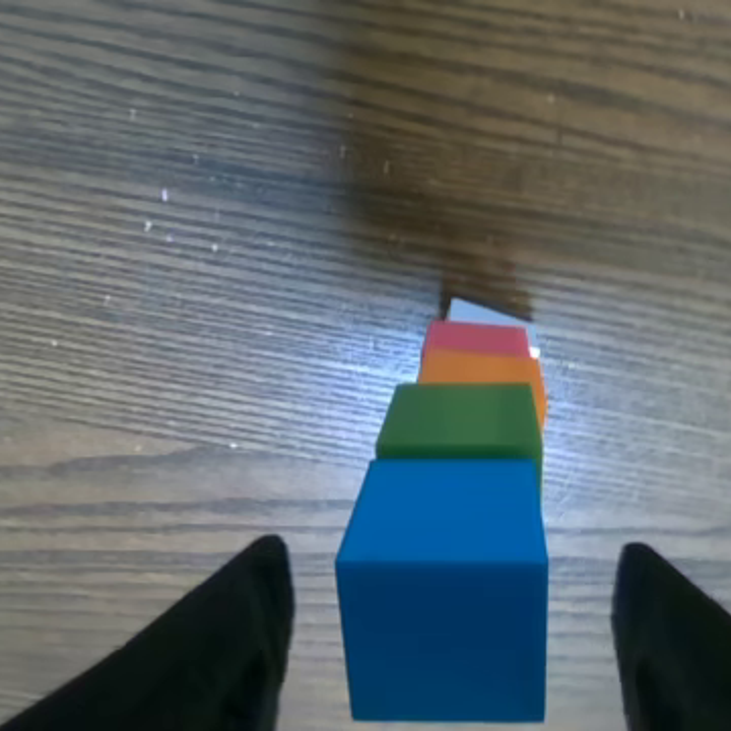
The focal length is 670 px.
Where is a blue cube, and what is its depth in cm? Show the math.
Pixel: (443, 561)
Endpoints: (340, 590), (547, 590)
Size in the image = 547 - 340 = 207 px
Real size ≈ 2.4 cm
Depth = focal length × real size / size in the image = 670 × 2.4 / 207 = 7.8 cm
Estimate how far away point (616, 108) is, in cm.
18.2
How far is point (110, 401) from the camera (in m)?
0.22
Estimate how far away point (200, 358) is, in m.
0.21
